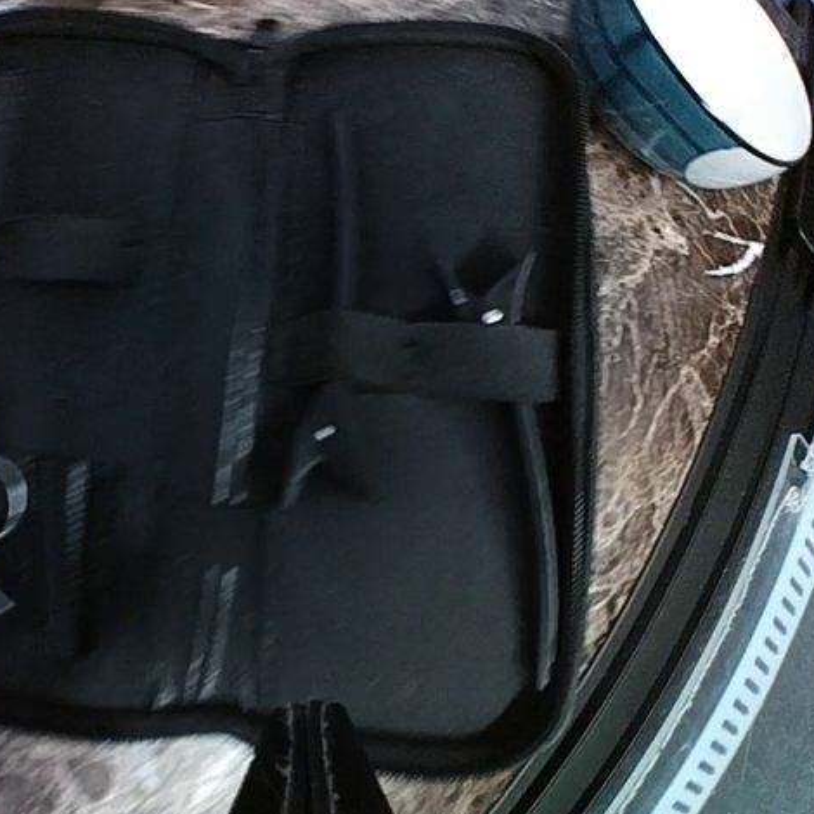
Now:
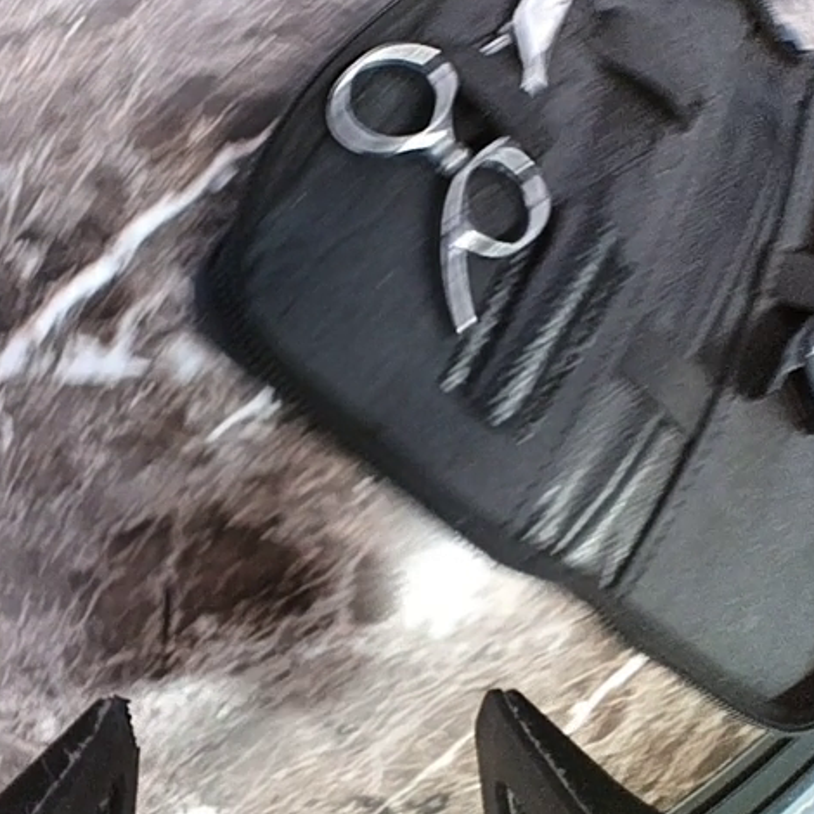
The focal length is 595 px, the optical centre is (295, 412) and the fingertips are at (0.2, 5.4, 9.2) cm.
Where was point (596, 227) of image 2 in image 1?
[65, 469]
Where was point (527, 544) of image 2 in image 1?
[157, 712]
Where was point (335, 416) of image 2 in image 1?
out of view
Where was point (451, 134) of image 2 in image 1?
out of view
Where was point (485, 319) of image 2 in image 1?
[22, 592]
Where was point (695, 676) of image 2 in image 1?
[381, 759]
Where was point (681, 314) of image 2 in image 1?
[190, 471]
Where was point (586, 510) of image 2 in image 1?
[191, 669]
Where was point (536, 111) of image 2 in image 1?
out of view
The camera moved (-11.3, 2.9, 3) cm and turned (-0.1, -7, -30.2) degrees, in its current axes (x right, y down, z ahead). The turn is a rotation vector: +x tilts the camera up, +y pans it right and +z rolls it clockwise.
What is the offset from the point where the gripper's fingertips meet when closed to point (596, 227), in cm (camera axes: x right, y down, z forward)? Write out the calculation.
In image 1: (65, 469)
Lens distortion: too large to triangulate
Estimated depth ~ 12.8 cm
Right of the camera ~ 7.4 cm
Down from the camera ~ -4.5 cm
Offset = (right, down, depth) - fingertips = (7.4, -4.5, 12.8) - (0.2, 5.4, 9.2) = (7.2, -9.9, 3.6) cm
Would closing now pinch that exact spot? no
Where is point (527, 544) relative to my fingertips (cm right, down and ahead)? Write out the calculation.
In image 1: (157, 712)
Lens distortion: too large to triangulate
Estimated depth ~ 12.7 cm
Right of the camera ~ 5.3 cm
Down from the camera ~ 3.0 cm
Offset = (right, down, depth) - fingertips = (5.3, 3.0, 12.7) - (0.2, 5.4, 9.2) = (5.1, -2.4, 3.5) cm
Would closing now pinch that exact spot? no
